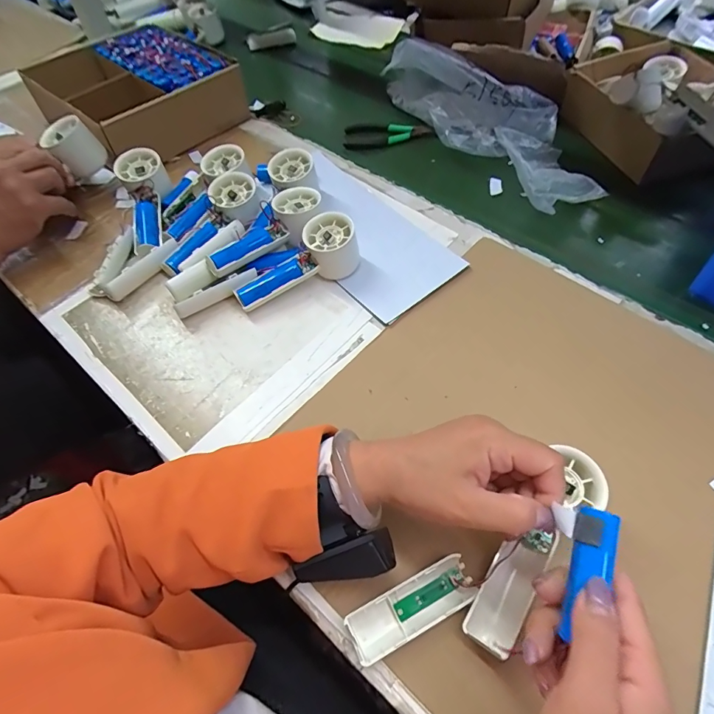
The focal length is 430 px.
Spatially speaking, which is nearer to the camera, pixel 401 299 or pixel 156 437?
pixel 156 437

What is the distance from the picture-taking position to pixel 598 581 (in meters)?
0.232

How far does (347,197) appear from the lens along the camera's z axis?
0.587m

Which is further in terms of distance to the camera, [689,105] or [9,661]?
[689,105]

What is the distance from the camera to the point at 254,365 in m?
0.446

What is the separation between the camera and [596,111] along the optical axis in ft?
2.097

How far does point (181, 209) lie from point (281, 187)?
134mm

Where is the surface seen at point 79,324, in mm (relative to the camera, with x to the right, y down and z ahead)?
(-310, -37, 480)

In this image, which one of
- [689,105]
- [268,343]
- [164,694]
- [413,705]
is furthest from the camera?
[689,105]

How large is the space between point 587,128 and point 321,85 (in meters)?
0.672

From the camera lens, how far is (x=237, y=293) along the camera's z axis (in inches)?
18.58

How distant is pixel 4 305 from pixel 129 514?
15.82 inches

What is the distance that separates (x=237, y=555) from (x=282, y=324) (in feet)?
0.815

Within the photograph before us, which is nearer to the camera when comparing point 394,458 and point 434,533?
point 394,458

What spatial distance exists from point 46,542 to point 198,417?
159mm

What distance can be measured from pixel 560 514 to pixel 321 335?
0.939ft

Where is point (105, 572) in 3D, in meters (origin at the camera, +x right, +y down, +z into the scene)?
(-0.165, 0.142, 0.284)

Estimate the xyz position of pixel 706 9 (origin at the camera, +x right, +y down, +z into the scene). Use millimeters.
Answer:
(639, -636, 788)

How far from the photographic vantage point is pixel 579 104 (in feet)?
2.168

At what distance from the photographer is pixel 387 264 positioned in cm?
51.1

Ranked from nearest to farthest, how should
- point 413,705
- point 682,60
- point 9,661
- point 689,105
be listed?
point 9,661, point 413,705, point 689,105, point 682,60

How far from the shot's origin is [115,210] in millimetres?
574

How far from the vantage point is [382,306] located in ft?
1.561
